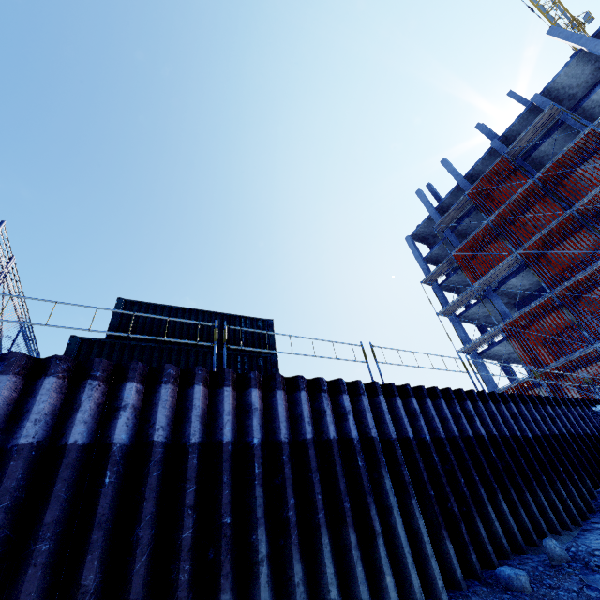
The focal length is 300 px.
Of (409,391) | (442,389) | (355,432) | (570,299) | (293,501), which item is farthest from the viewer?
(570,299)

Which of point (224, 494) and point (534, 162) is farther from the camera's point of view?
point (534, 162)

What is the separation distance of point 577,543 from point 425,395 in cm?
356

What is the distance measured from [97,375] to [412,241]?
35674mm

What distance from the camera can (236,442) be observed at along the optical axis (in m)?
4.91

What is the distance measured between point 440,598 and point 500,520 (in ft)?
8.23

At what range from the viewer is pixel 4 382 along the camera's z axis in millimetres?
3947

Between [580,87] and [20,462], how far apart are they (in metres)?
39.9

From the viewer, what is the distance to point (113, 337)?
10109mm

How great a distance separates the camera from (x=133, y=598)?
330cm

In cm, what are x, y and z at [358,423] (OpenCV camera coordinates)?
(121, 255, 621)

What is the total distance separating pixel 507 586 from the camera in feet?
16.3

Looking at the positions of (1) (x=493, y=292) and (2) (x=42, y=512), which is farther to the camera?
(1) (x=493, y=292)

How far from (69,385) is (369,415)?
5309 millimetres

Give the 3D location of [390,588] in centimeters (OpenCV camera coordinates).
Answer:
(135, 430, 448)

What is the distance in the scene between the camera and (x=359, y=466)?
5.47 metres

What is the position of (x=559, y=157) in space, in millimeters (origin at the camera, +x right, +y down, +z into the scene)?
(18267, -10009, 21141)

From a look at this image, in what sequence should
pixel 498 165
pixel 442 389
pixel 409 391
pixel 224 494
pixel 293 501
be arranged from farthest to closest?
1. pixel 498 165
2. pixel 442 389
3. pixel 409 391
4. pixel 293 501
5. pixel 224 494

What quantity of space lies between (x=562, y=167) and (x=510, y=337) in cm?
1309

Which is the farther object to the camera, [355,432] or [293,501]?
[355,432]

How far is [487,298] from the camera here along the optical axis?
84.8ft

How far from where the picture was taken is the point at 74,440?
12.8 feet

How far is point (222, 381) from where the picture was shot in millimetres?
5328
